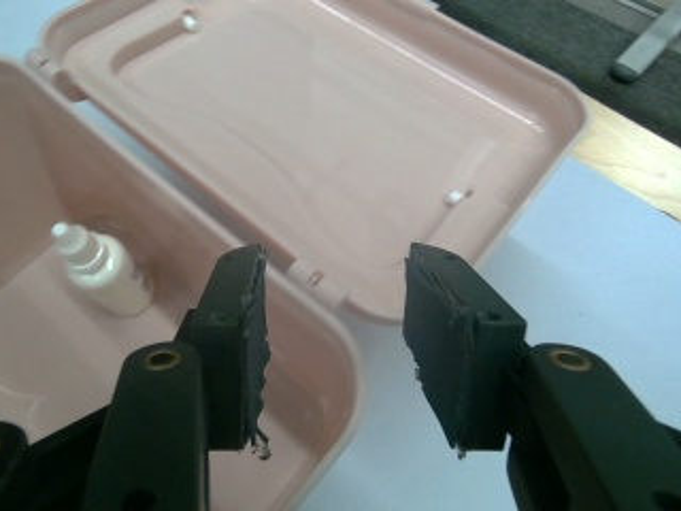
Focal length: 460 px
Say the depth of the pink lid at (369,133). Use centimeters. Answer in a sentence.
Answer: The range from the camera to the pink lid at (369,133) is 21.9 cm.
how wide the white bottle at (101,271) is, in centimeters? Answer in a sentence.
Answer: From the image, the width of the white bottle at (101,271) is estimated at 2.8 cm.
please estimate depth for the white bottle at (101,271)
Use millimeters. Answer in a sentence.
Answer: The distance between the lens and the white bottle at (101,271) is 226 mm.
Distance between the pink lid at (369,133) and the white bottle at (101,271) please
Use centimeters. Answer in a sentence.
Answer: The Euclidean distance from the pink lid at (369,133) to the white bottle at (101,271) measures 14.6 cm.
